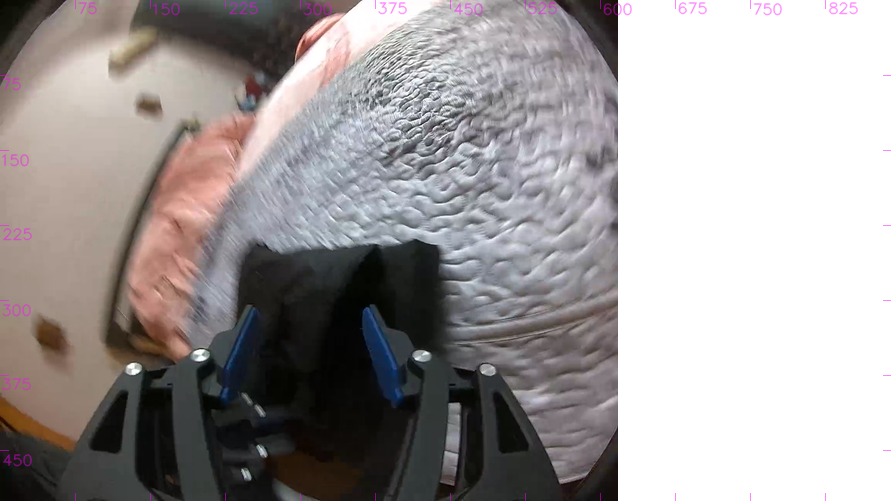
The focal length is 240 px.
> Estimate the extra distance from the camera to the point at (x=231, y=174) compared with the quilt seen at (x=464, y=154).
107.5 cm
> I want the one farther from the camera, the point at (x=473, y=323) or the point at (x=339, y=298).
the point at (x=339, y=298)
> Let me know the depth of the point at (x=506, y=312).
11.1 cm
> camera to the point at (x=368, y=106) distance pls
31.4 cm
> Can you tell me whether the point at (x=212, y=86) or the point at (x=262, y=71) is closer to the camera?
the point at (x=212, y=86)
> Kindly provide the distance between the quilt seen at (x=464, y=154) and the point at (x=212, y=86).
295.6 cm
